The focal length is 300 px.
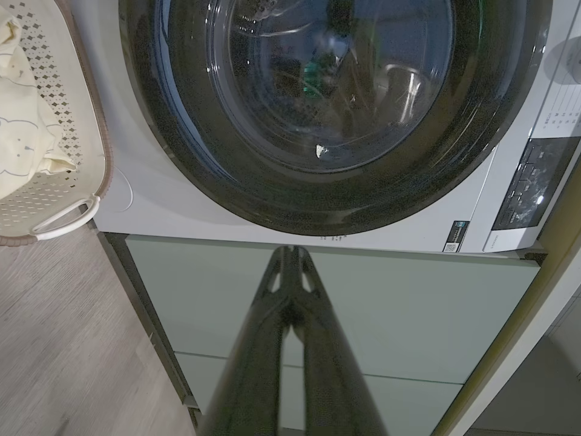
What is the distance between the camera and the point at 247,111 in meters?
0.438

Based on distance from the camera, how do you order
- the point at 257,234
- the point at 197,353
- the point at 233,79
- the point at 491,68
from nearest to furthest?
the point at 491,68
the point at 233,79
the point at 257,234
the point at 197,353

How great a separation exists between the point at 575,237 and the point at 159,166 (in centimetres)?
66.5

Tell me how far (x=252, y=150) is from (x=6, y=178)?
1.029 ft

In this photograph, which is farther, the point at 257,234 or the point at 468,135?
the point at 257,234

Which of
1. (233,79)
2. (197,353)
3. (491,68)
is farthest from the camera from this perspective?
(197,353)

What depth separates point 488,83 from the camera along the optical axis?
1.077 feet

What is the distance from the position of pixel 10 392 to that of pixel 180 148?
0.485 meters

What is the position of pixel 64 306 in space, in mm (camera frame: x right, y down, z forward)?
(-437, 172, 559)

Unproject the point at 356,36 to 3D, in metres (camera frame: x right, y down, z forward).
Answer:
(0.085, -0.235, 0.371)

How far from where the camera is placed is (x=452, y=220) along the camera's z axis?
0.459 meters

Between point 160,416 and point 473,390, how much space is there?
0.920 metres

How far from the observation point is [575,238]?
429 mm

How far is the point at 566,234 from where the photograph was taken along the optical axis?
0.442m

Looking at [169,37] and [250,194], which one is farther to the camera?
[250,194]

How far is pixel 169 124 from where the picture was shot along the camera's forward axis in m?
0.407

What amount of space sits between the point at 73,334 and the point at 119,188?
1.048ft

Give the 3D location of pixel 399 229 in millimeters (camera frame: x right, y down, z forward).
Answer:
(179, 19, 482)

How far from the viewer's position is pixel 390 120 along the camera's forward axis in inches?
15.76

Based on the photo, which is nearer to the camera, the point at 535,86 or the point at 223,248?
the point at 535,86

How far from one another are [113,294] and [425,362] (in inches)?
29.47

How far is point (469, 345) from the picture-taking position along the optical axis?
0.616 m

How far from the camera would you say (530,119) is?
0.367 metres
